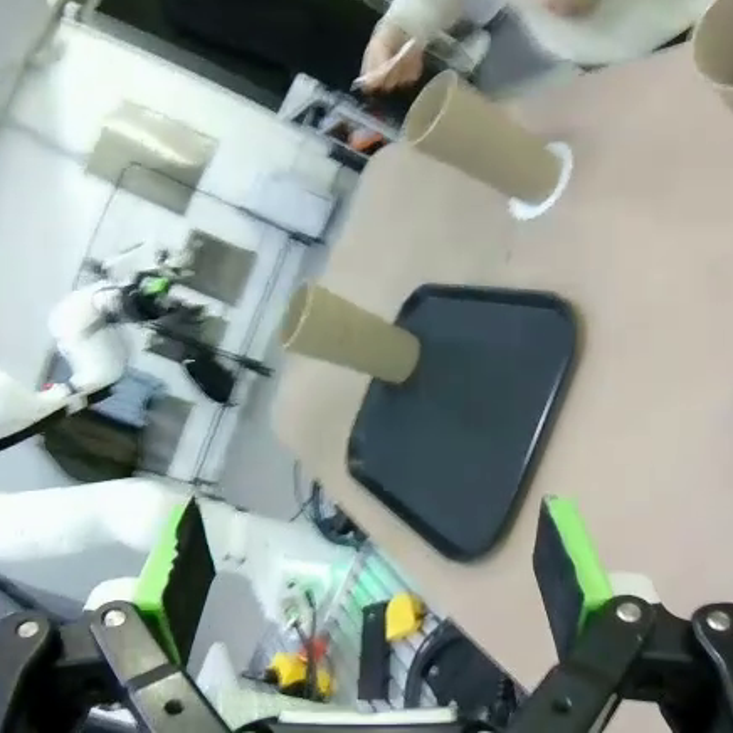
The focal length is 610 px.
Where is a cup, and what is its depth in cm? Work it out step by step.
Location: (325, 328)
Opposite edges: (285, 312), (418, 356)
Size in pixels = √((418 − 285)² + (356 − 312)²) = 140 px
Actual size ≈ 16.7 cm
Distance from the camera = focal length × actual size ÷ size in pixels = 610 × 16.7 ÷ 140 = 72.8 cm
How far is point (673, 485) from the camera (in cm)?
37.1
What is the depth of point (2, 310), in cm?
378.4
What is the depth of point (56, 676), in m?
0.089
